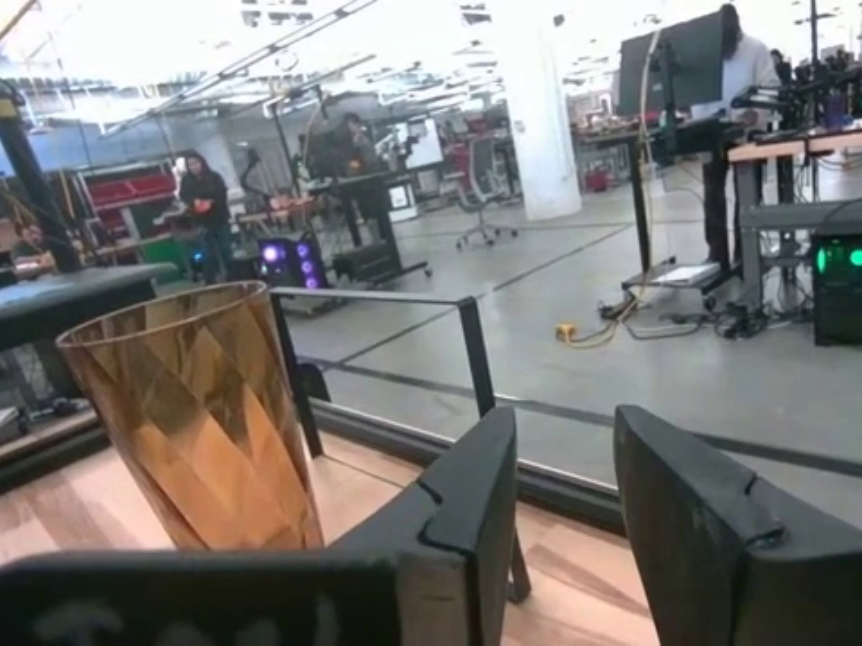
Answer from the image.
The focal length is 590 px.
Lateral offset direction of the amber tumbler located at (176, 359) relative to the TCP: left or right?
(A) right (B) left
B
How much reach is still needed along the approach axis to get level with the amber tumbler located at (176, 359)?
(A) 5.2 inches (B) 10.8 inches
A
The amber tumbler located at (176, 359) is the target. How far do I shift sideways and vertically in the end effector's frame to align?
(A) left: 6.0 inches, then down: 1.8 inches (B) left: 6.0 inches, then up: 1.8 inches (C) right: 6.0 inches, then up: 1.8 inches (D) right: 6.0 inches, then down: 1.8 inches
A
